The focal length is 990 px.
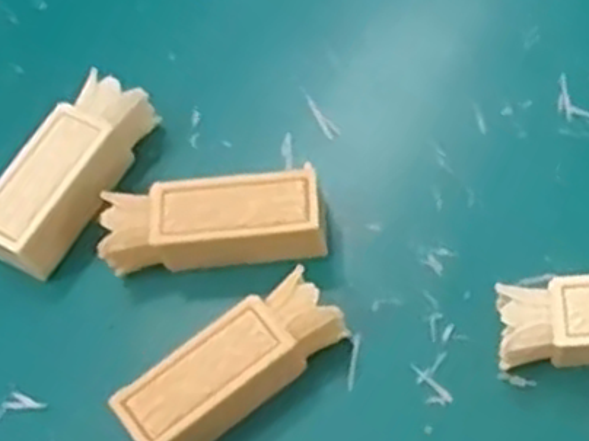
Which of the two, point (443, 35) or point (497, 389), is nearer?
point (497, 389)

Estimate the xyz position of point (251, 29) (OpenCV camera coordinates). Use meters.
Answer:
(-0.013, -0.063, 0.340)

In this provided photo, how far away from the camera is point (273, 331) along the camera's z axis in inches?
10.43

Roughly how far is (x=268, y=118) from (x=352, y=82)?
0.029 m

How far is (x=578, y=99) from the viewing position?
30.2 cm

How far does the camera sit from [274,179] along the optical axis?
28.7cm

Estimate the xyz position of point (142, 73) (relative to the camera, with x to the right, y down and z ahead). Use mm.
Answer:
(-47, -47, 335)

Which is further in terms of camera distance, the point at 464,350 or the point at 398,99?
the point at 398,99

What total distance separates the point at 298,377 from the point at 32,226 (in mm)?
85

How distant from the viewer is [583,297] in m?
0.253

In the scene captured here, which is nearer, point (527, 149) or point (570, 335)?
point (570, 335)

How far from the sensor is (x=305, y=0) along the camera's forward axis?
1.126 feet

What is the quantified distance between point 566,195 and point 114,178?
0.447 ft

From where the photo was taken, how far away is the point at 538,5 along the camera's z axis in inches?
12.63

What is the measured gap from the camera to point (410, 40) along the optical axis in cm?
32.6

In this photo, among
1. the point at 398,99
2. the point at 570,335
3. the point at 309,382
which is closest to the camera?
the point at 570,335

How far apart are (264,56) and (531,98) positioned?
3.49 inches

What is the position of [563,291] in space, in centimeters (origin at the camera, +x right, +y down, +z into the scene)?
(7.1, 1.9, 25.5)

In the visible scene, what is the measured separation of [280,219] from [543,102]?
0.091 m

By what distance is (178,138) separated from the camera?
1.064 ft

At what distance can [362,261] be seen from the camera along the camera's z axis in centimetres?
29.2

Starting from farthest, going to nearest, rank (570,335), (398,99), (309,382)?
(398,99) → (309,382) → (570,335)

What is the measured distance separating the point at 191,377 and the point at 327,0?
0.144 m
